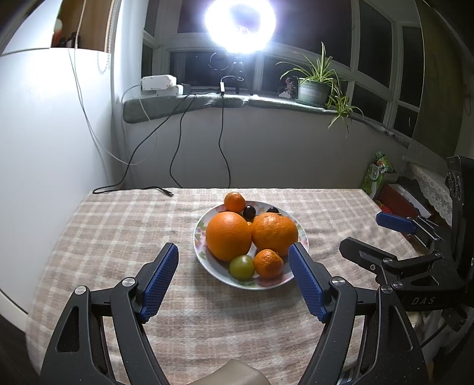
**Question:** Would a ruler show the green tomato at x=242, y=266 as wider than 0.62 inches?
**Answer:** Yes

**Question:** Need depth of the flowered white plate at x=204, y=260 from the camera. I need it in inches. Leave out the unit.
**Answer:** 9.1

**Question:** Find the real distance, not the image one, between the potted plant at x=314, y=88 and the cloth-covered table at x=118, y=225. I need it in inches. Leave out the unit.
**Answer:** 31.0

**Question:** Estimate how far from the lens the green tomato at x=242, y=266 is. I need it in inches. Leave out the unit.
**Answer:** 8.4

